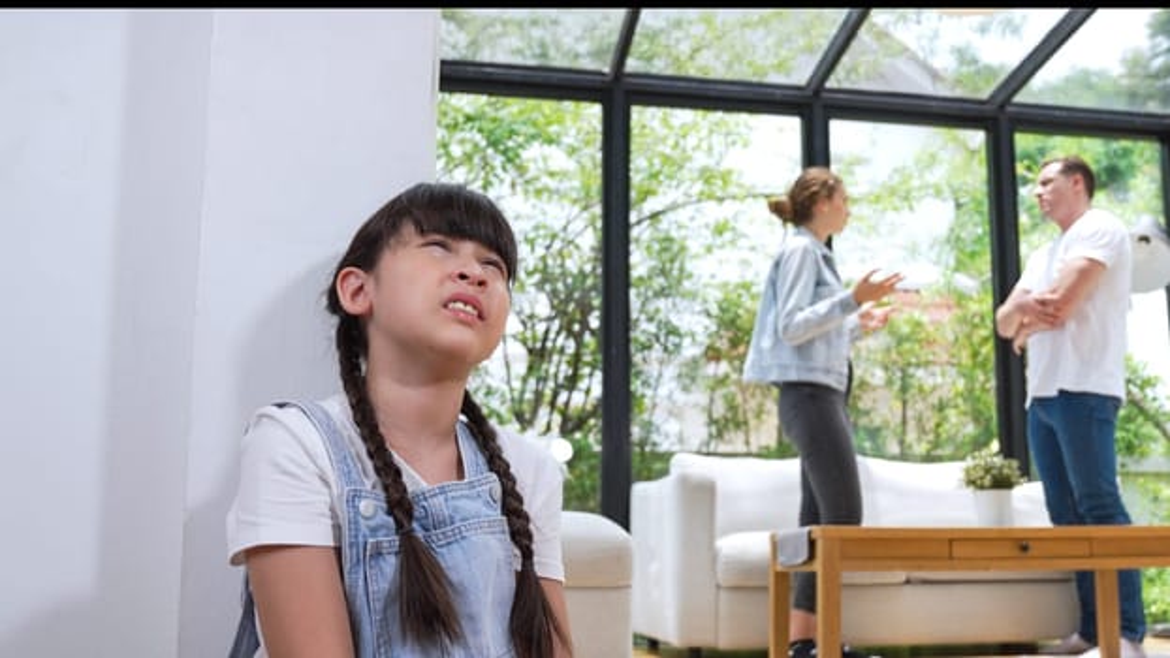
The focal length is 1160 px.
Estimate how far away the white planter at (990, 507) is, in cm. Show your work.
Edges: (974, 507), (1012, 507)
Actual size ≈ 13.0 cm
Size in pixels = 1012 - 974 = 38 px
Distance = focal length * actual size / size in pixels = 1160 * 13.0 / 38 = 396.8 cm
